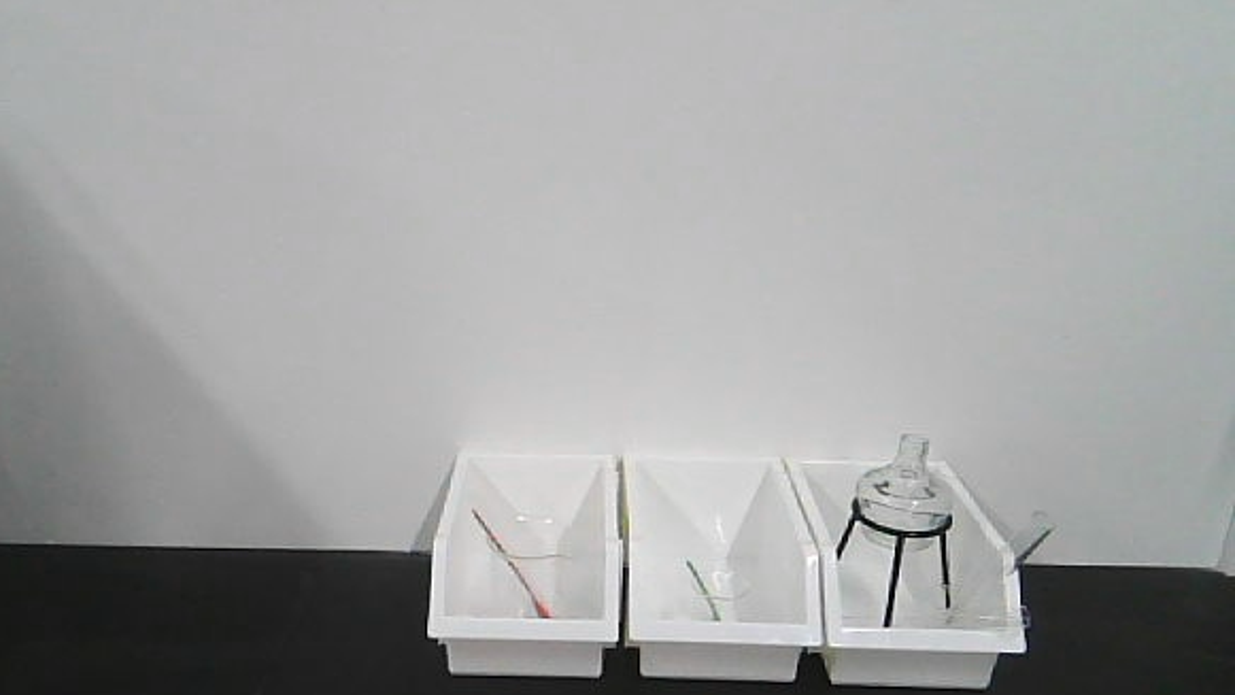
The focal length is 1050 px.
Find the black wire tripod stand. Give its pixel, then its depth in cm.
(942, 530), 94.5 cm
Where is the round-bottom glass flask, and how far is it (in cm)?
(898, 502), 92.0 cm
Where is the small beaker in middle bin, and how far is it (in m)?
(711, 602), 0.967 m
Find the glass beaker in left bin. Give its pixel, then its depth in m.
(528, 547), 1.043 m
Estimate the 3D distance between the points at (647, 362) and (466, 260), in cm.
19.3
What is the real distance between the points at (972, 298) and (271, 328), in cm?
65.0
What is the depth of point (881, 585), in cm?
101.3
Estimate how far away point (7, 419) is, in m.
1.035
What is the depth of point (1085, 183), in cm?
90.8
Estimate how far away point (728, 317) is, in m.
0.962
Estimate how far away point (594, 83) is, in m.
0.887
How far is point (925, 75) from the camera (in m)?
0.880
